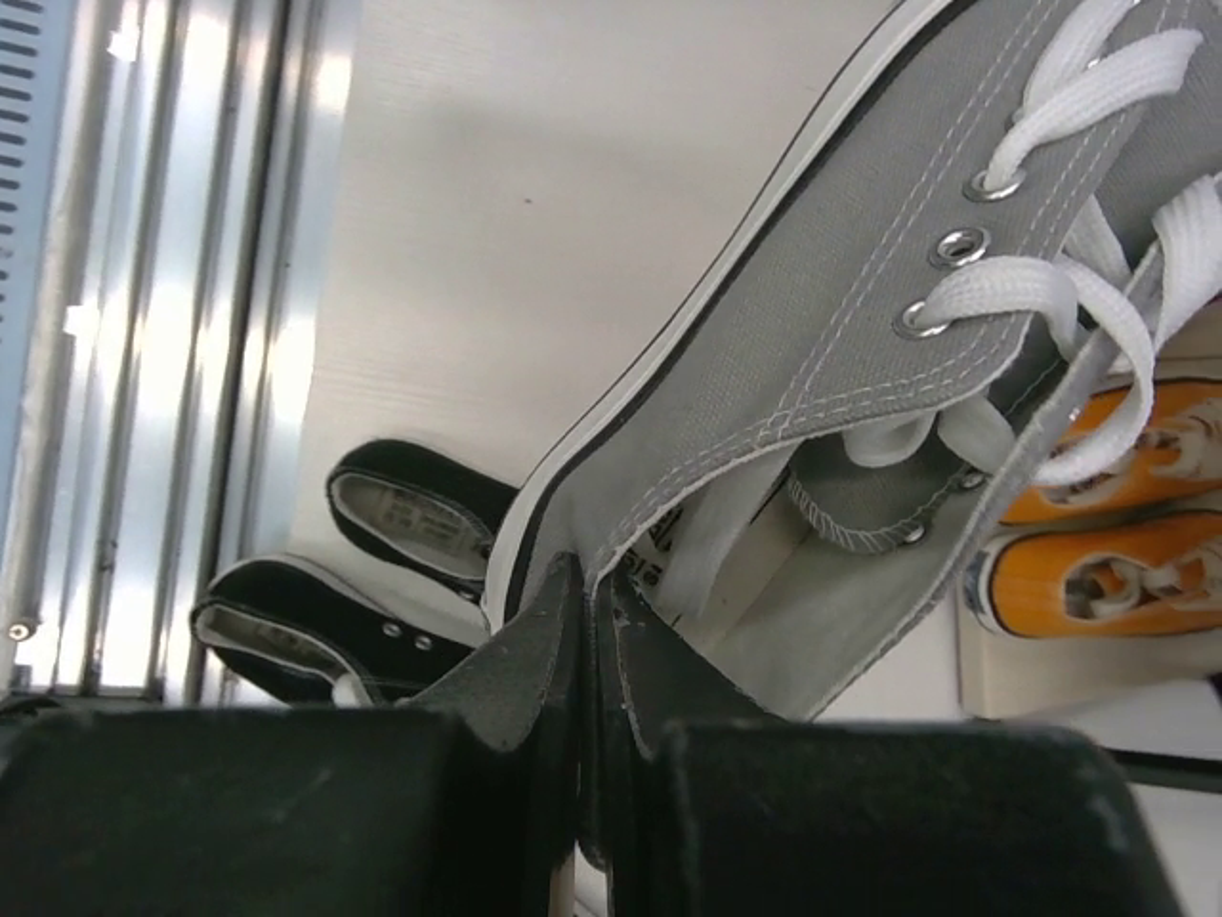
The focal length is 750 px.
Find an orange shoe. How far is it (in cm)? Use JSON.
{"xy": [1142, 577], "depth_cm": 43.2}
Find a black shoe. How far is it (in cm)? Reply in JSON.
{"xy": [417, 511], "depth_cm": 35.4}
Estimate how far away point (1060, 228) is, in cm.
11.1
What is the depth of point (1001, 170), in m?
0.12
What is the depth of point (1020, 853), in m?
0.03
